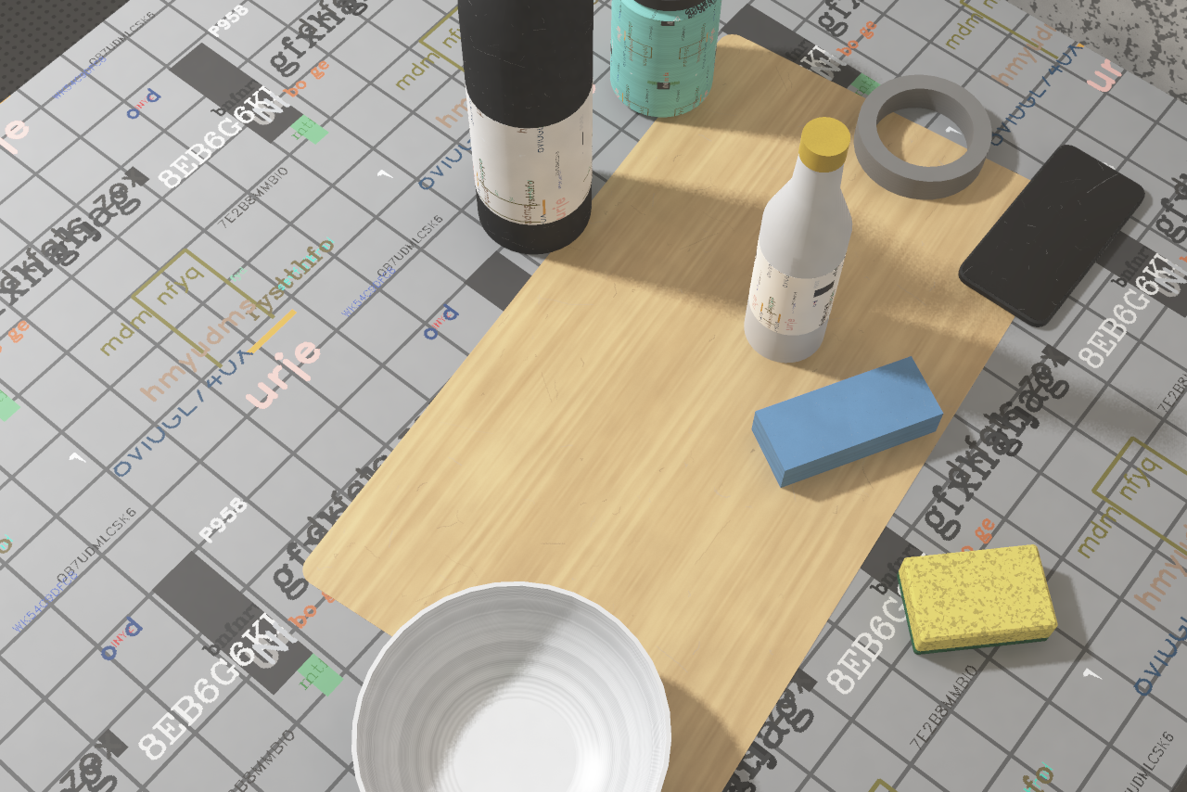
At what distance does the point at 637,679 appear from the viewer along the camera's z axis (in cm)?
102.1

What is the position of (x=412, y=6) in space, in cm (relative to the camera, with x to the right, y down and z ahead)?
(-15.1, -32.5, 133.7)

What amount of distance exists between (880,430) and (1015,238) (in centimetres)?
21.3

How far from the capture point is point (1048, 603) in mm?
1061

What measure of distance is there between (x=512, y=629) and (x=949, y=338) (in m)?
0.397

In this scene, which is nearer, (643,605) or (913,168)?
(643,605)

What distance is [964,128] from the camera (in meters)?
1.272

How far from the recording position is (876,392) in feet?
3.723

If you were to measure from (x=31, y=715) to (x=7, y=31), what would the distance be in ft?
5.669

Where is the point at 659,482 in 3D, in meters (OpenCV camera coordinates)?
(0.047, 0.061, 1.131)

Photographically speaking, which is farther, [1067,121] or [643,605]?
[1067,121]

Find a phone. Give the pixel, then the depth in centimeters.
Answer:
[1051, 236], 122.2 centimeters

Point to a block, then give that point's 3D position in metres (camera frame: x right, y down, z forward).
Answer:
(846,421), at (0.177, 0.018, 1.124)

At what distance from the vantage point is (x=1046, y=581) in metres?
1.070

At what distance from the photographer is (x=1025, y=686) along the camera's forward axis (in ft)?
3.488

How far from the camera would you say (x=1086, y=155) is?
4.129 feet

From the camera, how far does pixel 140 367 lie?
46.17 inches

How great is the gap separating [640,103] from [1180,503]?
0.504m
